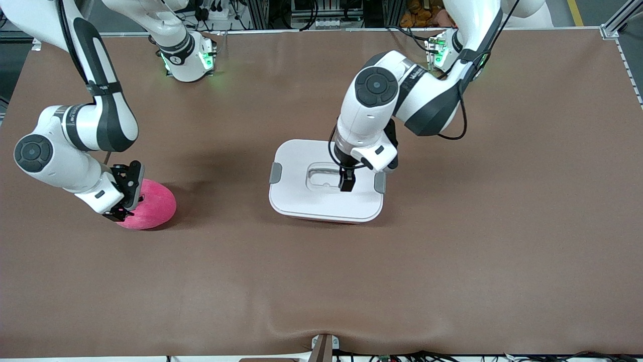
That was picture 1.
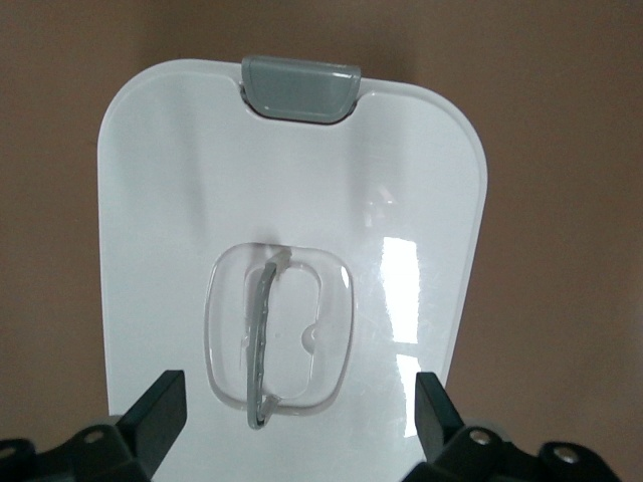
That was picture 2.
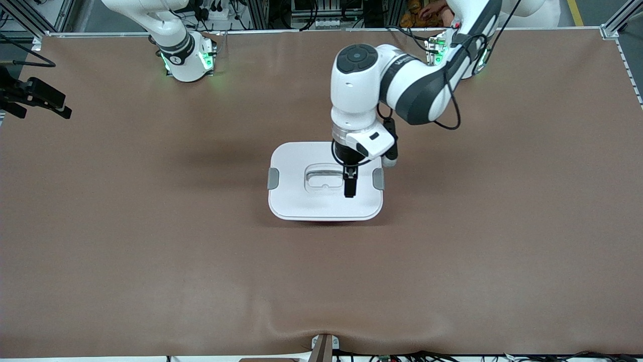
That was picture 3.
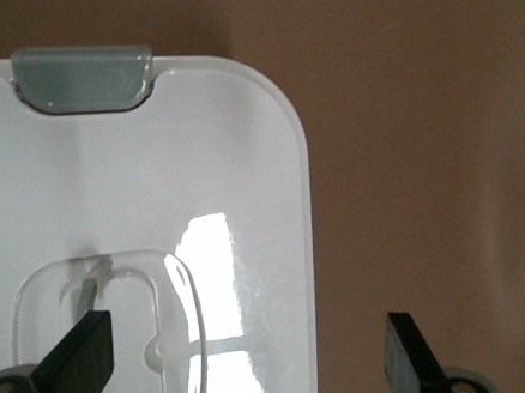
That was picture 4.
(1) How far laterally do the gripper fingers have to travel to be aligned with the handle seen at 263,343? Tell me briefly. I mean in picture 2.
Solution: Around 2.9 centimeters left.
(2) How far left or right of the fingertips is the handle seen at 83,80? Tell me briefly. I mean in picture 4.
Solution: Estimate: 8.4 centimeters left.
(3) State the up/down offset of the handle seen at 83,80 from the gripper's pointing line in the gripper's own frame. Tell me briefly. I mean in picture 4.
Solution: Move 9.6 centimeters up.
